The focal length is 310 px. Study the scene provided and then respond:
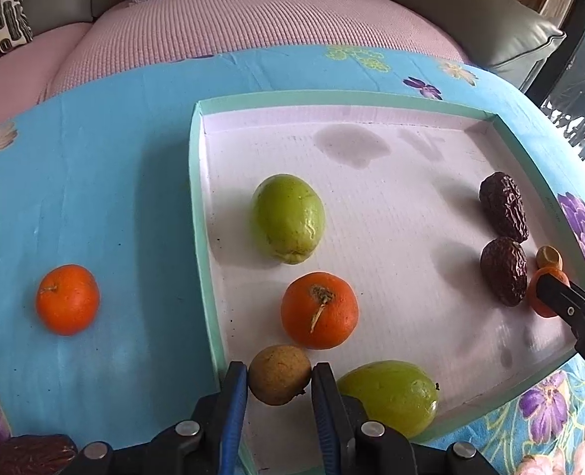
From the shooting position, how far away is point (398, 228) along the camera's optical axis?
0.191 metres

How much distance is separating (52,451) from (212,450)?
0.111 metres

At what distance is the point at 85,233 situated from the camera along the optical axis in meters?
0.169

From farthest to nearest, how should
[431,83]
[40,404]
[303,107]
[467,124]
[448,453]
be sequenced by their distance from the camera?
[431,83]
[467,124]
[303,107]
[40,404]
[448,453]

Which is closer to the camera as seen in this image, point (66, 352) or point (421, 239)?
point (66, 352)

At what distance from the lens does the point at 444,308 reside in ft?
0.544

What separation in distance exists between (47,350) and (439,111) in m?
0.355

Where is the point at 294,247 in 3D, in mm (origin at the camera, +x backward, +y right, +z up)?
(-144, 1, -5)

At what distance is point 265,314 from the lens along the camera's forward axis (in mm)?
153

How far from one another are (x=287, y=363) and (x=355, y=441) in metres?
0.049

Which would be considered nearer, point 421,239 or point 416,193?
point 421,239

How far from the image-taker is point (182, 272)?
16.2 centimetres

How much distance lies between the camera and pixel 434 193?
21.2 centimetres

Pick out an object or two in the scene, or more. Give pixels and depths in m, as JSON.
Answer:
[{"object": "white tray", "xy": [201, 218], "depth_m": 0.154}, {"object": "floral cloth", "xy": [111, 178], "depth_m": 0.193}]

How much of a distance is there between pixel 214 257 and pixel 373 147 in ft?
0.485

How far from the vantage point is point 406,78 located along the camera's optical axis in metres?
0.311

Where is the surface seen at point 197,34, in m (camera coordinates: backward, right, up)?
(-0.335, -0.119, 0.282)

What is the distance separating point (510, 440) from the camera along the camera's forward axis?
4.93 inches
